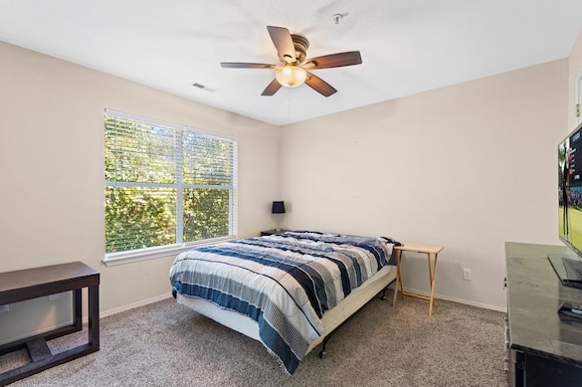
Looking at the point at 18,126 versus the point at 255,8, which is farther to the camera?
the point at 18,126

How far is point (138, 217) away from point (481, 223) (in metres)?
4.01

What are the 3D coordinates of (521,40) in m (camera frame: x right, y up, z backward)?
(1.99, 1.32, -2.23)

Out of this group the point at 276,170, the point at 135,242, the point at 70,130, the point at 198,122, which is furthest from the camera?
the point at 276,170

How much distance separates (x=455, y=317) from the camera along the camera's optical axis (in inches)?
108

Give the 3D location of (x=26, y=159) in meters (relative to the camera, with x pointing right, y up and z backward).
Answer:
(-2.41, 0.31, -2.53)

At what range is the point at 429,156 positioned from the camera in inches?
131

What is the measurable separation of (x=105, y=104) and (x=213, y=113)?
137 centimetres

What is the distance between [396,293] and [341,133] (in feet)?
7.92

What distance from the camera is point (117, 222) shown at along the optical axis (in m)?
3.14

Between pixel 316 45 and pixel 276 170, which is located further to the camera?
pixel 276 170

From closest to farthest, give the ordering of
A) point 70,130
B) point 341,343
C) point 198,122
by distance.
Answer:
point 341,343
point 70,130
point 198,122

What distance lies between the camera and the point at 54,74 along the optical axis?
267cm

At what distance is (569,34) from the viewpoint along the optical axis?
7.00 feet

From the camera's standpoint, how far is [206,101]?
3.83m

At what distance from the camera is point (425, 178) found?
336 cm

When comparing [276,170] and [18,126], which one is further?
[276,170]

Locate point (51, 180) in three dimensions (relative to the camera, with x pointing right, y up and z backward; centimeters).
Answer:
(-230, 13, -266)

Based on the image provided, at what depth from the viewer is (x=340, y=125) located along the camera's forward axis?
4196mm

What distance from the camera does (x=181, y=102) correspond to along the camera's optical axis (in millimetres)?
3658

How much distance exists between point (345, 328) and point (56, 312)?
9.15ft

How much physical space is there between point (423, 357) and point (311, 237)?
182 cm

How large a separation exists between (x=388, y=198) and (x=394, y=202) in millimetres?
99
